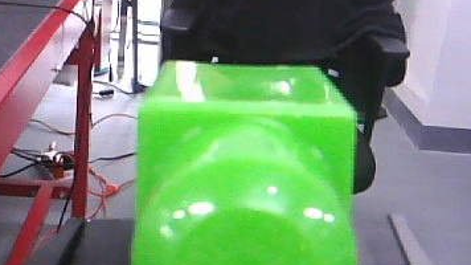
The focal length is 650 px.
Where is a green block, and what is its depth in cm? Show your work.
Location: (246, 251)
Endpoints: (134, 241), (353, 241)
Size in the image = 353 - 134 = 219 px
Real size ≈ 2.9 cm
Distance = focal length * real size / size in the image = 650 * 2.9 / 219 = 8.6 cm
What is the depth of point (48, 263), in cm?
9.7
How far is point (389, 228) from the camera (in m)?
0.107
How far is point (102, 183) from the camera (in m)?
2.219
